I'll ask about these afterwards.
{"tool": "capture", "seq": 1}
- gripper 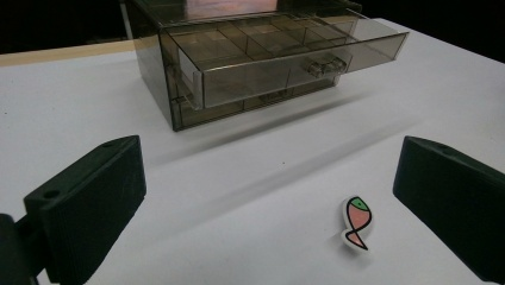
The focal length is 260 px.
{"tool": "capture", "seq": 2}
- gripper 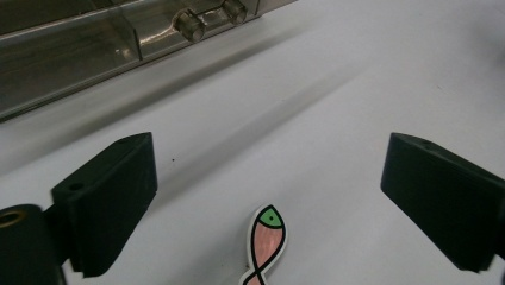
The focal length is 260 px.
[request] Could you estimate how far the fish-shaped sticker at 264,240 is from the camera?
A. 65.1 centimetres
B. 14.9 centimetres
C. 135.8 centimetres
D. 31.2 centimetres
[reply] B
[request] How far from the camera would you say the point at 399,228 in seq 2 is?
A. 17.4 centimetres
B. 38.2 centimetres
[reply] A
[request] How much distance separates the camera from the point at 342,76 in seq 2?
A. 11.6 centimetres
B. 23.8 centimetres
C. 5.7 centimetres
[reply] B
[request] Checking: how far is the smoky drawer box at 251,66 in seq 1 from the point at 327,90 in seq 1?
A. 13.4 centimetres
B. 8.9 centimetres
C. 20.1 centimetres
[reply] C
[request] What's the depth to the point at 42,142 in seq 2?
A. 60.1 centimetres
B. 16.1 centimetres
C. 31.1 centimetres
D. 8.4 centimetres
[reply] B
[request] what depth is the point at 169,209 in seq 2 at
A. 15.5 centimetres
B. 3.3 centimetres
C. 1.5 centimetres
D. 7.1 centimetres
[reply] A
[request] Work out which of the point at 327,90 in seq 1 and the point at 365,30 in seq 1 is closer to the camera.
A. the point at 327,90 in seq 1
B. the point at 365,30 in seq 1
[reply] B
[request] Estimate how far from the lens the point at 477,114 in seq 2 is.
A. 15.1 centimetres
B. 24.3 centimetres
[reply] B
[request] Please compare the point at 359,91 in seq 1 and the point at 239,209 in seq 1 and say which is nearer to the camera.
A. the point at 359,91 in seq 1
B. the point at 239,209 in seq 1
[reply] B
